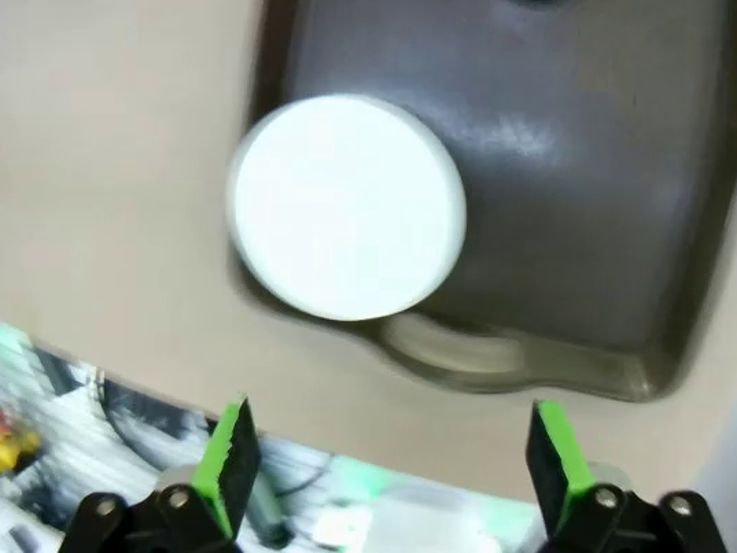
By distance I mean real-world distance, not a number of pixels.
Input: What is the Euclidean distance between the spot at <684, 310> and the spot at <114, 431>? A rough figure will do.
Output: 27 inches
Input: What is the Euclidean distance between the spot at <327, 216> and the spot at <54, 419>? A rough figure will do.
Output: 27 inches
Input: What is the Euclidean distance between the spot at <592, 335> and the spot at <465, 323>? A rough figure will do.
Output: 3 inches
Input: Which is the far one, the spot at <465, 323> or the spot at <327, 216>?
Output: The spot at <465, 323>
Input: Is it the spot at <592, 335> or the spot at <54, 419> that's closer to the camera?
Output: The spot at <592, 335>
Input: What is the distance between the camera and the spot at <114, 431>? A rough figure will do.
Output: 24 inches
